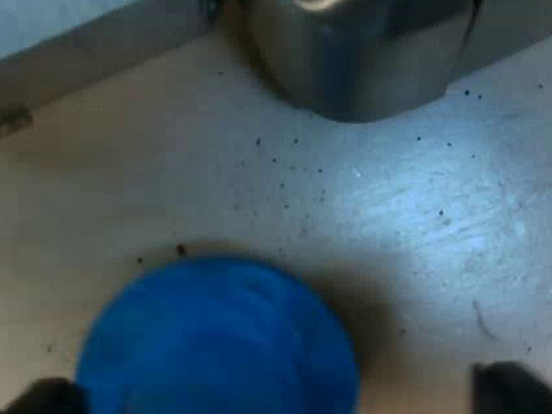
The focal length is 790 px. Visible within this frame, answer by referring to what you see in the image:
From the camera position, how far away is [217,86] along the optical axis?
0.493 ft

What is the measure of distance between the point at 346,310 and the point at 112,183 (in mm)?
51

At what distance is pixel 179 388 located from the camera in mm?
108

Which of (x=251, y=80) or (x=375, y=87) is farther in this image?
(x=251, y=80)

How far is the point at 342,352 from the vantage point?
0.147m

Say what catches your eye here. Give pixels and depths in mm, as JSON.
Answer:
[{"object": "blue tamper", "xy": [217, 381], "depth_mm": 111}]

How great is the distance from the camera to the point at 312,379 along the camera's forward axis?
144 millimetres

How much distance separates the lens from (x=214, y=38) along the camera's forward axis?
0.149m

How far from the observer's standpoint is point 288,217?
0.503 ft

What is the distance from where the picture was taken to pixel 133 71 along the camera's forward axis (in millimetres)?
149

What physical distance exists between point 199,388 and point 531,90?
8.8 centimetres

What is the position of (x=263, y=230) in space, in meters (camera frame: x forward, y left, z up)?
(0.153, 0.002, -0.005)

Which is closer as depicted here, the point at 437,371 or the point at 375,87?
the point at 375,87

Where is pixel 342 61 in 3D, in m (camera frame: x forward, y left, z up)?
(0.108, -0.009, 0.019)

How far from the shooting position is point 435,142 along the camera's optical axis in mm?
154

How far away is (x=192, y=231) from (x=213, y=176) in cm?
1.1

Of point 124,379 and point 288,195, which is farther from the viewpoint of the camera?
point 288,195
